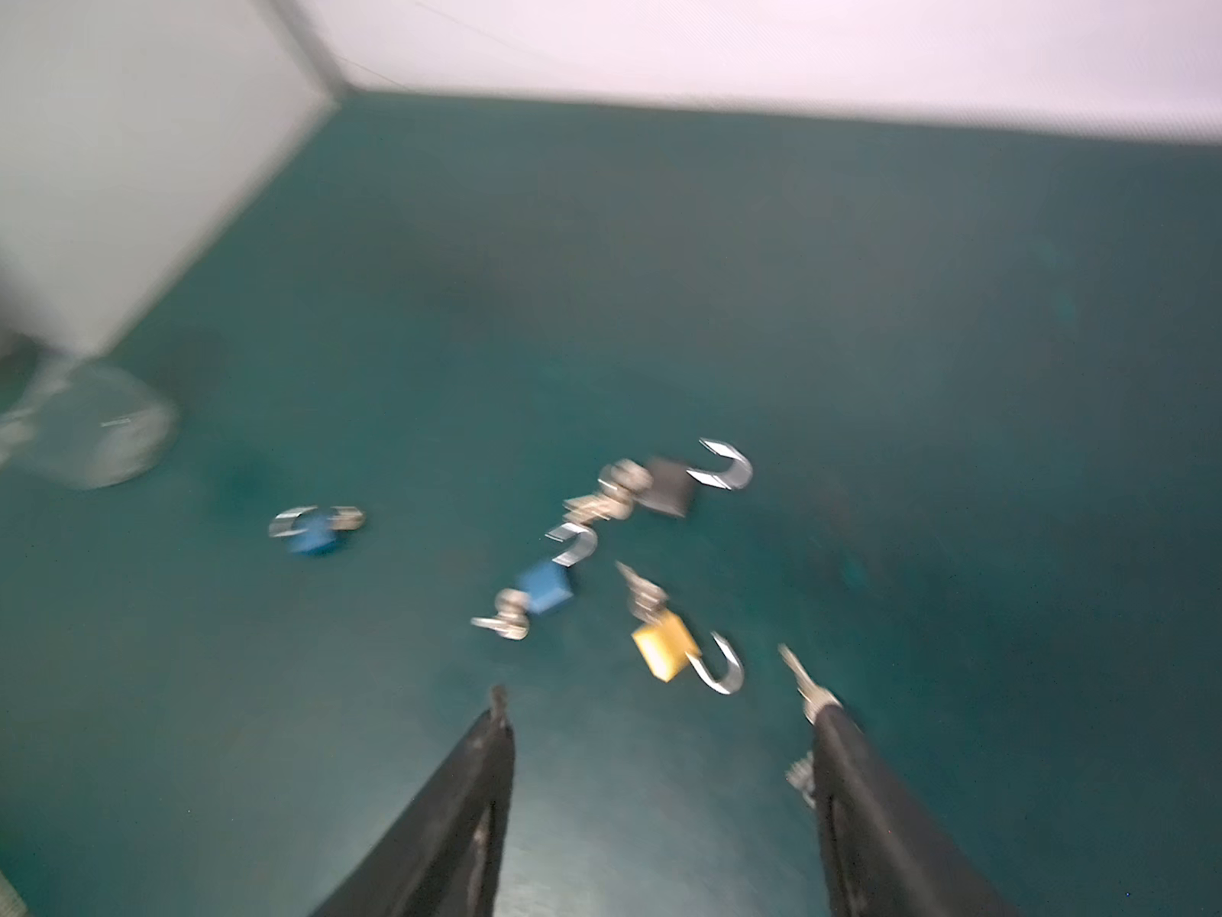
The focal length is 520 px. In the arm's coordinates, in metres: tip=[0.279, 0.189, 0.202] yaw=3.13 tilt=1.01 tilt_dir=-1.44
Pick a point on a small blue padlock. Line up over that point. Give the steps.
Small blue padlock: pixel (311, 526)
Going straight down, the gripper lands at: (738, 752)
Offset right in the image ≈ -0.288 m
Offset up in the image ≈ 0.131 m
Image right, in the arm's axes = (cos(yaw), sin(yaw)) = (cos(3.13), sin(3.13)) = (-1.000, 0.012)
Image up, in the arm's axes = (-sin(yaw), cos(yaw)) = (-0.012, -1.000)
Move = offset right × image right + offset up × image up = -0.288 × (-1.000, 0.012) + 0.131 × (-0.012, -1.000) = (0.286, -0.134) m
New position = tip + move = (0.279, 0.189) + (0.286, -0.134) = (0.565, 0.055) m
Length of the move = √(0.286² + (-0.134)²) = 0.316 m
Lined up already (within 0.02 m)? 0.316 ≥ 0.02, so no
